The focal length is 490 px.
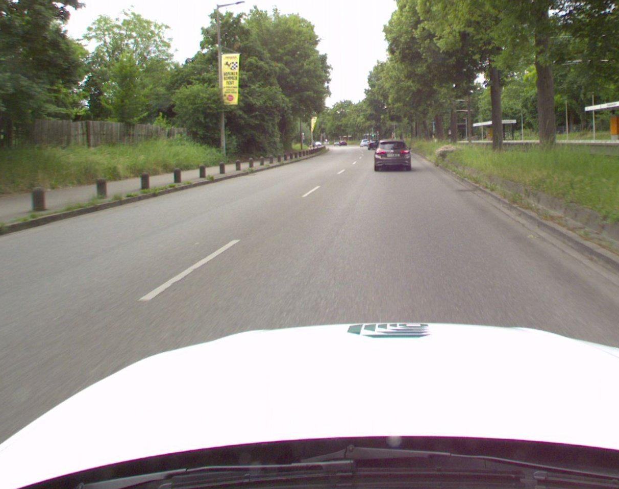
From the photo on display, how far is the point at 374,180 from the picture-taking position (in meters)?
18.2

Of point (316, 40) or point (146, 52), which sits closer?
point (146, 52)

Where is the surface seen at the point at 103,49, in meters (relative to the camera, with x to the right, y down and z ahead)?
(-16.53, -15.60, 40.57)

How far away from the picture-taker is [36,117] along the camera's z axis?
1944cm

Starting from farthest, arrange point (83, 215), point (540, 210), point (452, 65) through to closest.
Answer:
point (452, 65) → point (83, 215) → point (540, 210)

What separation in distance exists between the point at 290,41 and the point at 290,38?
4.14 metres

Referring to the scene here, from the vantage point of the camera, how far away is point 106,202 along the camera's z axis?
14168mm

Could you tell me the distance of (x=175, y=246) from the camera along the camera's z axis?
26.1ft

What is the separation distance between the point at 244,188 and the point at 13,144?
8870mm

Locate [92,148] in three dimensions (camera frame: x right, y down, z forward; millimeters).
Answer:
(-9811, -4461, 23945)

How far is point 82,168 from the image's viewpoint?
19931 mm

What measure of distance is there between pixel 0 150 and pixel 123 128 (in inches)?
337

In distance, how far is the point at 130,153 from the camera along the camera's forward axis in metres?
25.0

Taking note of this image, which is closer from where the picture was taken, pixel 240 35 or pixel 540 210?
pixel 540 210

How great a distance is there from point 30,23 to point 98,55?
23.9 metres

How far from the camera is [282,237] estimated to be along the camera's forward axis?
820 cm

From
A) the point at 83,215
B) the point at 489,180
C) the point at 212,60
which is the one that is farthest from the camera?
the point at 212,60

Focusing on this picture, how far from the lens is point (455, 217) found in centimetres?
945

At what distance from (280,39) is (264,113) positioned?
17.1 meters

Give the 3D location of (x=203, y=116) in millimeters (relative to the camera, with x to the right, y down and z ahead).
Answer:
(-7136, -8670, 34210)

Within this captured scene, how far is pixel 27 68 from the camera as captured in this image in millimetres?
17320

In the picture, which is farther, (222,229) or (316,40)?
(316,40)

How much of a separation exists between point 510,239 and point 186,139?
29.2 metres
